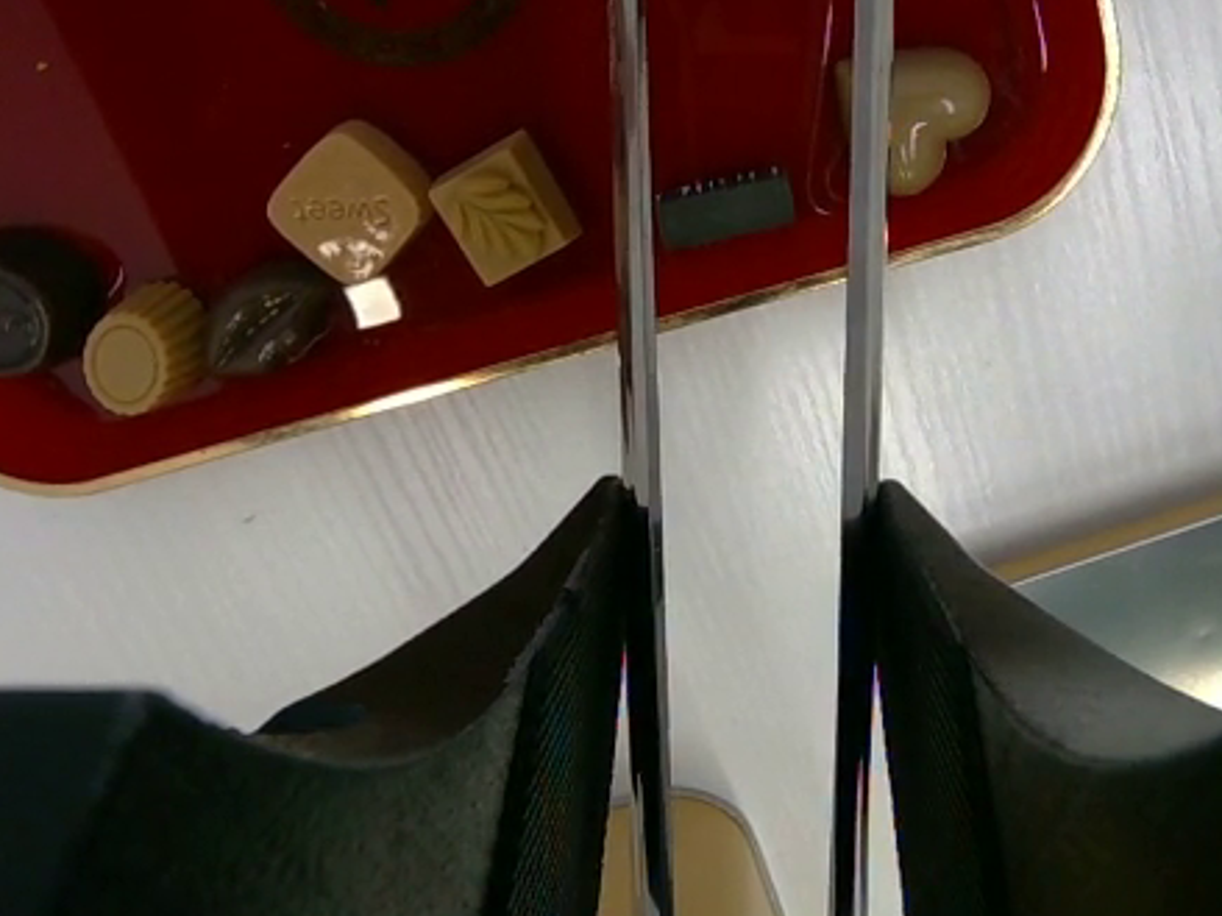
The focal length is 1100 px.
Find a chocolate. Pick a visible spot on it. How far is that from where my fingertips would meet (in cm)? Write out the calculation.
Where the fingertips would meet: at (749, 513), depth: about 14.9 cm
Chocolate: at (20, 296), depth: about 20.5 cm
Ahead = object depth - fingertip depth = 20.5 - 14.9 = 5.6 cm
Right of the fingertips: about -13.9 cm
Down from the fingertips: about -3.4 cm
Total distance = sqrt(ahead^2 + right^2 + down^2) = sqrt(5.6^2 + (-13.9)^2 + (-3.4)^2) = 15.4 cm
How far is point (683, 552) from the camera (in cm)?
24.5
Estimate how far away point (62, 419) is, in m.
0.222
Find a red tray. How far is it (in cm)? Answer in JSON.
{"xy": [98, 79], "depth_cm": 20.8}
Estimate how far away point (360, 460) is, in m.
0.236
